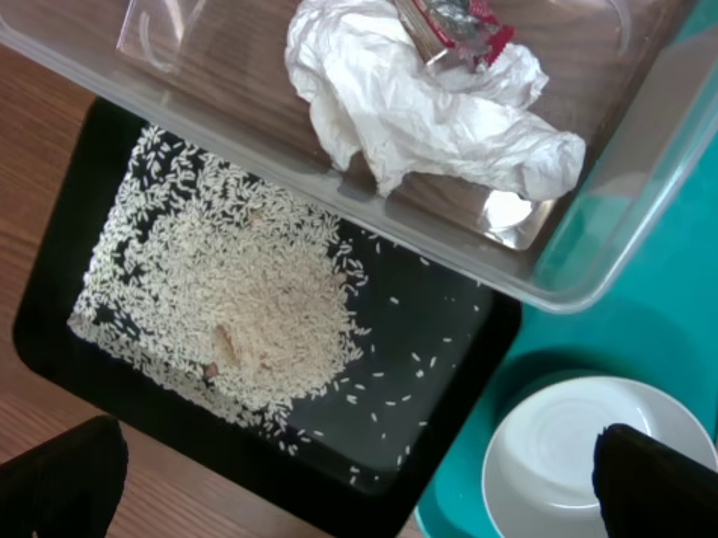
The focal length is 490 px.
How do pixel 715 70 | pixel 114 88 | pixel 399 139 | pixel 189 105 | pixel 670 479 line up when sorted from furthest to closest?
pixel 189 105
pixel 399 139
pixel 114 88
pixel 715 70
pixel 670 479

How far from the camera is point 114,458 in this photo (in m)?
0.092

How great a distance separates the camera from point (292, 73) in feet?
0.898

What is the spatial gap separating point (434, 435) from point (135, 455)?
217mm

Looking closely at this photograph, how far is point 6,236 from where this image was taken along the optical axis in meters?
0.344

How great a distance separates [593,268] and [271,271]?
0.192 m

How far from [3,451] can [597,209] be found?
0.444 metres

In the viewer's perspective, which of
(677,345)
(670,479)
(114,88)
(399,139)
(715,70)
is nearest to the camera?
(670,479)

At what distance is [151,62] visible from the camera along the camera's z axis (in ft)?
1.021

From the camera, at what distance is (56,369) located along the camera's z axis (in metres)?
0.327

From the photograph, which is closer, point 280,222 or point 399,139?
point 399,139

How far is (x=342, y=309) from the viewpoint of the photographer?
12.37 inches

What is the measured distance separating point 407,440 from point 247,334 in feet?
0.415

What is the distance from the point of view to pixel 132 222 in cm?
32.7

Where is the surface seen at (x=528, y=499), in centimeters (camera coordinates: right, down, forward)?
(10.3, 14.1, 29.6)

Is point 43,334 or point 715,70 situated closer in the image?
point 715,70

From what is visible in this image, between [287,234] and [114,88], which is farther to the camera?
[287,234]

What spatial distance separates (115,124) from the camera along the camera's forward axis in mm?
302

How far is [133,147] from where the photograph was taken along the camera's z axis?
31.8 cm

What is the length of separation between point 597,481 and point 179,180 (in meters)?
0.292

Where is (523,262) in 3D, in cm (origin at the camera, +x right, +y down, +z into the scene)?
(9.7, -0.4, 28.6)

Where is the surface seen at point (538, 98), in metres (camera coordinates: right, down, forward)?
(0.103, -0.098, 0.280)

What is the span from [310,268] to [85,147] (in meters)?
0.152
